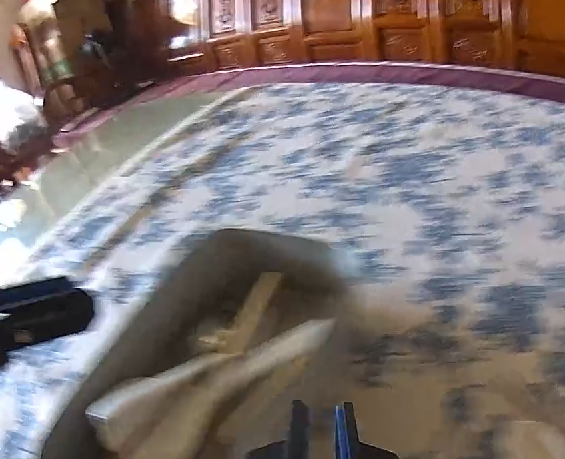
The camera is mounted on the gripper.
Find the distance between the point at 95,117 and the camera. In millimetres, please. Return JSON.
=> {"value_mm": 1536}
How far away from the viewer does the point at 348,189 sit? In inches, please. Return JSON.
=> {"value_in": 15.9}
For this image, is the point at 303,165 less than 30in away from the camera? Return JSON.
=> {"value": true}
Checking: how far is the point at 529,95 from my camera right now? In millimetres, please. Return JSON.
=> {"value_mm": 835}
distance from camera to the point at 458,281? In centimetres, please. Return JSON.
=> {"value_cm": 27.5}
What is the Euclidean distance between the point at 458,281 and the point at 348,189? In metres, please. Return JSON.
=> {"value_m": 0.163}
